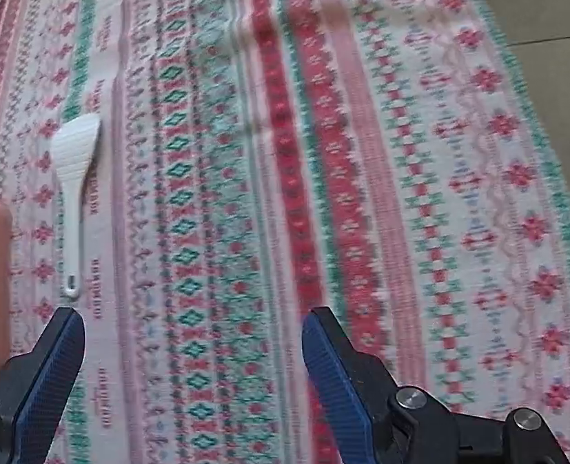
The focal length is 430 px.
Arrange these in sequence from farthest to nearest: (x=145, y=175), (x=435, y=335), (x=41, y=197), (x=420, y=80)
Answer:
(x=41, y=197) > (x=145, y=175) > (x=420, y=80) > (x=435, y=335)

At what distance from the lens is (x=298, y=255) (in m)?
0.227

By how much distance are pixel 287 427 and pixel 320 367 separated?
0.128 meters

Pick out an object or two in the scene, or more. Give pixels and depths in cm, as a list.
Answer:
- white rice paddle [76, 183]: 27.0 cm

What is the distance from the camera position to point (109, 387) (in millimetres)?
239

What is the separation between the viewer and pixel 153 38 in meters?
0.288

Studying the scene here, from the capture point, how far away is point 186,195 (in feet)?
0.823

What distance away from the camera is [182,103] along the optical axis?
0.263m

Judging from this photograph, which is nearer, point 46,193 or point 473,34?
point 473,34

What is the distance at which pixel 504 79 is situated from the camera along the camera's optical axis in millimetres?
212

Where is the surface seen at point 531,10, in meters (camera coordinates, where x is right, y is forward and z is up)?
(0.414, 0.523, 0.330)

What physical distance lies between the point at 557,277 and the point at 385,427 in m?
0.168

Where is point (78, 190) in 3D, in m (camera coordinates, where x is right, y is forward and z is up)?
(-0.143, 0.269, 0.028)

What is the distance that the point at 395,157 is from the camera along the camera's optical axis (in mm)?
223

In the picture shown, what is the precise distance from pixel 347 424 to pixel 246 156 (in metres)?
0.185

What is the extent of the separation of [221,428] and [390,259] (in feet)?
0.425

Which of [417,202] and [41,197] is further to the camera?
[41,197]

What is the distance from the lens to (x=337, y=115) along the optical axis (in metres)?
0.235
